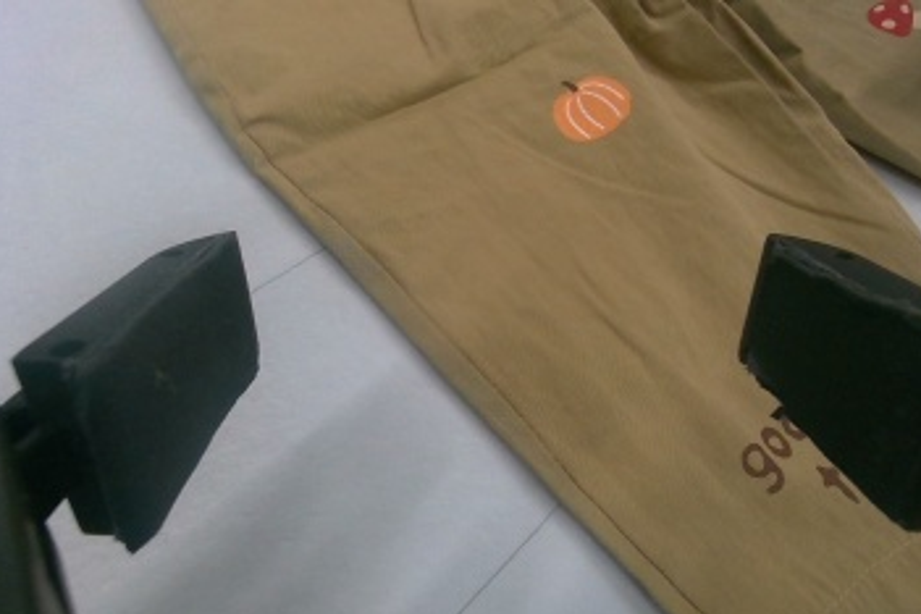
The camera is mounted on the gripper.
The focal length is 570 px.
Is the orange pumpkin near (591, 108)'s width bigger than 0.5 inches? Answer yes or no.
Yes.
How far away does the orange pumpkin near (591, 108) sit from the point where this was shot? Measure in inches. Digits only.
7.6
